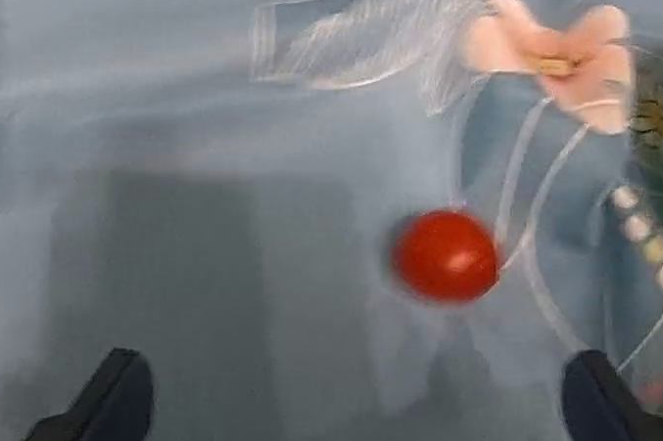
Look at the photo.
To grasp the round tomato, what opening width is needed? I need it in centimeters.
3.2
